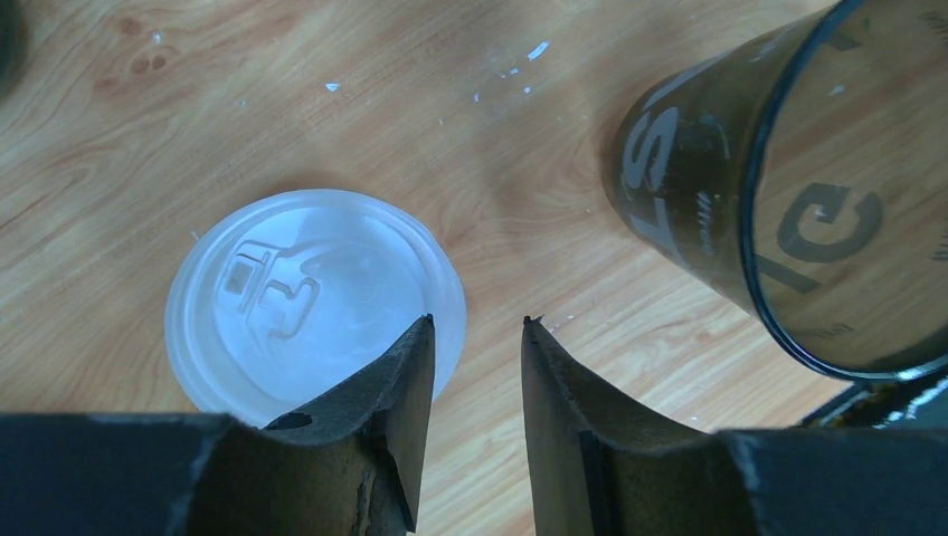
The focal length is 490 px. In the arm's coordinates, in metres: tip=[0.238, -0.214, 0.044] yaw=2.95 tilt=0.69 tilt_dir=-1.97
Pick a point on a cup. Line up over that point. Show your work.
Cup: at (732, 184)
Where the gripper would land: (462, 298)
Offset right in the picture ≈ 0.042 m
Offset up in the picture ≈ 0.047 m
Picture right, in the arm's axes = (cos(yaw), sin(yaw)) = (cos(2.95), sin(2.95)) = (-0.982, 0.190)
Picture up, in the arm's axes = (-sin(yaw), cos(yaw)) = (-0.190, -0.982)
Move = offset right × picture right + offset up × picture up = 0.042 × (-0.982, 0.190) + 0.047 × (-0.190, -0.982) = (-0.050, -0.038) m
Goal = tip + move = (0.238, -0.214) + (-0.050, -0.038) = (0.188, -0.252) m
Distance to move = √((-0.050)² + (-0.038)²) = 0.063 m
Lined up to begin with (within 0.02 m)? 0.063 ≥ 0.02, so no
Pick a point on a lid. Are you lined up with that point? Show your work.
Lid: at (314, 274)
Where the gripper would land: (462, 298)
Offset right in the picture ≈ -0.052 m
Offset up in the picture ≈ 0.012 m
Picture right, in the arm's axes = (cos(yaw), sin(yaw)) = (cos(2.95), sin(2.95)) = (-0.982, 0.190)
Picture up, in the arm's axes = (-sin(yaw), cos(yaw)) = (-0.190, -0.982)
Move = offset right × picture right + offset up × picture up = -0.052 × (-0.982, 0.190) + 0.012 × (-0.190, -0.982) = (0.049, -0.022) m
Goal = tip + move = (0.238, -0.214) + (0.049, -0.022) = (0.287, -0.236) m
Distance to move = √(0.049² + (-0.022)²) = 0.054 m
Lined up (within 0.02 m)? 0.054 ≥ 0.02, so no
